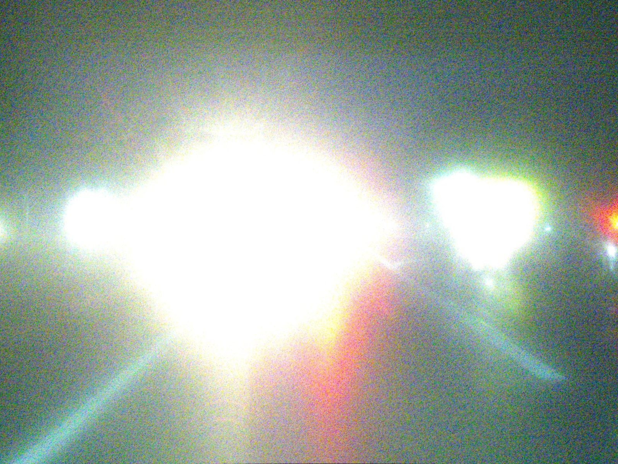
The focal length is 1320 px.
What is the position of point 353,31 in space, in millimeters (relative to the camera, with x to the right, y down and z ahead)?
(887, -3935, 26170)

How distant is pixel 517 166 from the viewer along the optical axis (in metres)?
57.4

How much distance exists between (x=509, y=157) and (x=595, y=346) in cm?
888

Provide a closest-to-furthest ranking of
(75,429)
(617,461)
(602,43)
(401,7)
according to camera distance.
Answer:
(617,461) < (75,429) < (401,7) < (602,43)

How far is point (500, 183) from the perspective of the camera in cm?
5755

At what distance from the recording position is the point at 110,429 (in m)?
9.62

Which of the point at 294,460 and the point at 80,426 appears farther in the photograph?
the point at 80,426

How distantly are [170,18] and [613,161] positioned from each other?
109ft

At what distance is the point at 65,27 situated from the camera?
28.2 m

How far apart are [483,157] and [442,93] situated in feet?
10.8

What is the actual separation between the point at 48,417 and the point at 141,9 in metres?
17.0

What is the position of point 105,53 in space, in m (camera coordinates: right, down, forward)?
(-5.14, -4.47, 33.46)

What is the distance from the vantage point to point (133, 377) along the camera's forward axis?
1182cm

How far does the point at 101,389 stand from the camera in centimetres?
1019

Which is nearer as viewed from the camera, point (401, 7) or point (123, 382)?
point (123, 382)

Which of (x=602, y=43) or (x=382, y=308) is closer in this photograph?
(x=382, y=308)

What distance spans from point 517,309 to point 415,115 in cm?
949

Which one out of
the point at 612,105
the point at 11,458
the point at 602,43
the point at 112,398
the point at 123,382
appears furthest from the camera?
the point at 612,105

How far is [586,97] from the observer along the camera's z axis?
56.8 meters

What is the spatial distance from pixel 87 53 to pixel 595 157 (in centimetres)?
2947

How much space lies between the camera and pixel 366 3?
925 inches

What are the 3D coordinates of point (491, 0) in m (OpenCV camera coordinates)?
(3.17, -3.97, 22.91)

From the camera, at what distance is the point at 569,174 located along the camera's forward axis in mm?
57159
